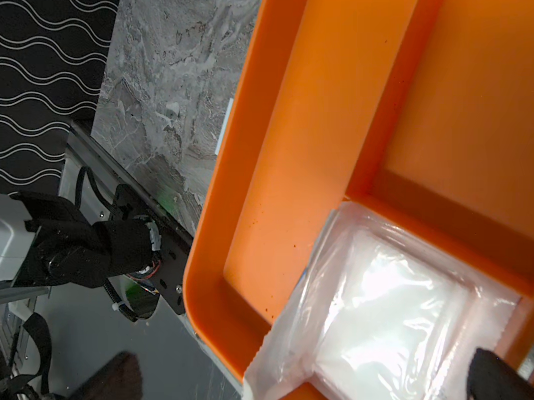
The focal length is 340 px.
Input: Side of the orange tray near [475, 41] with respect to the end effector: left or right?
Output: Right.
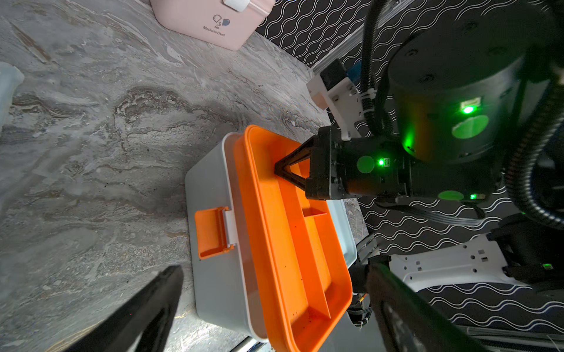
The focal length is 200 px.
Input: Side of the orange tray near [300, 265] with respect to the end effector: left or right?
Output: Right.
